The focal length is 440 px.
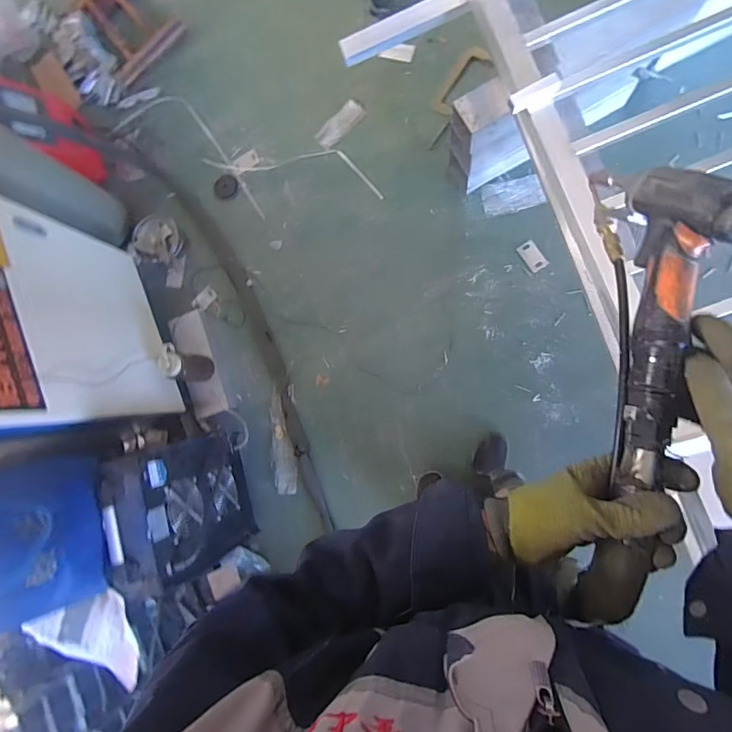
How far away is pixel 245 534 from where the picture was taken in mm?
1286

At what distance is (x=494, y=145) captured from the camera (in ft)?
3.690

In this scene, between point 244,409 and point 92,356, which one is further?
point 244,409

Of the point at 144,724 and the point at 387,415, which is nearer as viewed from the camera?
the point at 144,724

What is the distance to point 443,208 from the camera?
1349mm

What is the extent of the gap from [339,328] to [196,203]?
60.7 cm

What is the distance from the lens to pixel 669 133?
1.260 m

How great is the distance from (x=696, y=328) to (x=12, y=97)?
5.607 feet

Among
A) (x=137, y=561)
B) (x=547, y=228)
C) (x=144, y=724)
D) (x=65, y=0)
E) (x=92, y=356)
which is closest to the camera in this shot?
(x=144, y=724)

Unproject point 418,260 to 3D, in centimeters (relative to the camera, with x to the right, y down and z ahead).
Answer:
(16.1, -32.6, 136.1)

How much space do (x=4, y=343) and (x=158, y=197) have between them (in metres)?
0.740

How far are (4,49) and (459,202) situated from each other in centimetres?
152.3

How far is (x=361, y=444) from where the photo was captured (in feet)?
4.456

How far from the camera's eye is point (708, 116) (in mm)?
1239

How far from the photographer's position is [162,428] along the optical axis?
133.5cm

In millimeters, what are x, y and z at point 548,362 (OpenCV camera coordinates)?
(534, -10, 1295)

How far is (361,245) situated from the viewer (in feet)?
4.560

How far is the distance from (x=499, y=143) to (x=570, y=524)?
1043 millimetres

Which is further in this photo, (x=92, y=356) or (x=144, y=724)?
(x=92, y=356)

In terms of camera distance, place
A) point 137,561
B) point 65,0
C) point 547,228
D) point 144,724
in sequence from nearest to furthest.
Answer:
point 144,724
point 137,561
point 547,228
point 65,0

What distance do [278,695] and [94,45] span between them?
1883 mm

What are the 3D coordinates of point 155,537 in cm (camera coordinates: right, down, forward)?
(-44.0, 36.0, 92.5)

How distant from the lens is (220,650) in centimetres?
28.0
